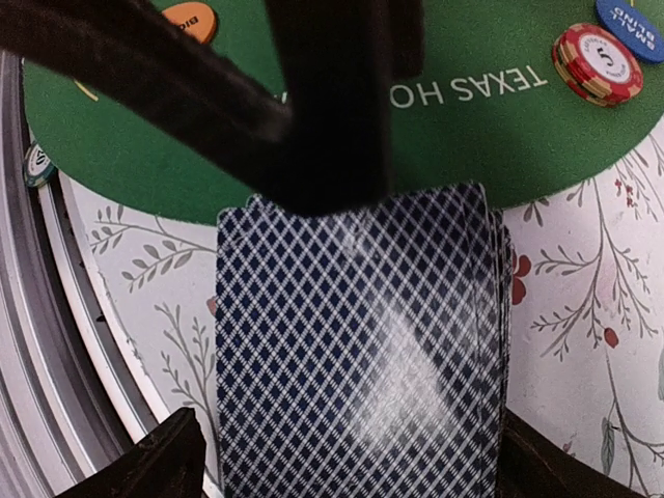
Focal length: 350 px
Prompt: Camera-to-point at (393, 308) range?
Response: About 7.6 cm.

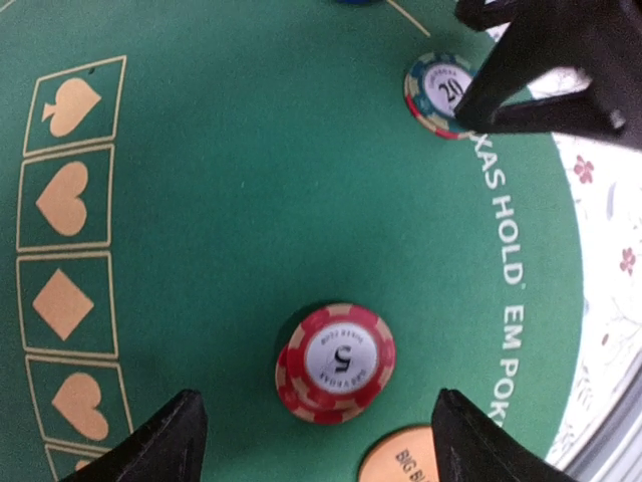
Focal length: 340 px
Prompt: Camera-to-point at (197, 82) range?
Response: About 12.8 cm.

